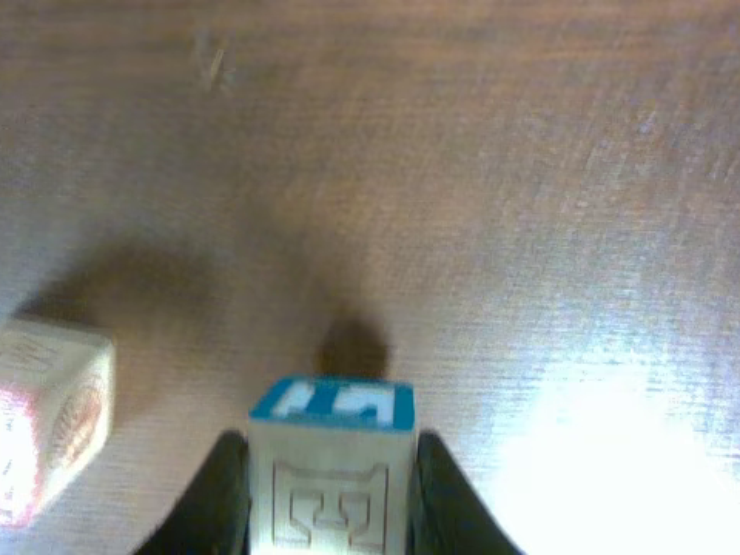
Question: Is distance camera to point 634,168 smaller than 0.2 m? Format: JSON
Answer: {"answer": true}

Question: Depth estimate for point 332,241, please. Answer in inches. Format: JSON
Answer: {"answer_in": 4.5}

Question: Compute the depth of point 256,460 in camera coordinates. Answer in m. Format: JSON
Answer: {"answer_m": 0.084}

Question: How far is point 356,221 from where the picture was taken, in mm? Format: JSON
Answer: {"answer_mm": 113}

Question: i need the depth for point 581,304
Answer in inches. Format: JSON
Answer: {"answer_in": 4.6}

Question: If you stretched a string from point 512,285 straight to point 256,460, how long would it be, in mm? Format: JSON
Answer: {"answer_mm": 67}

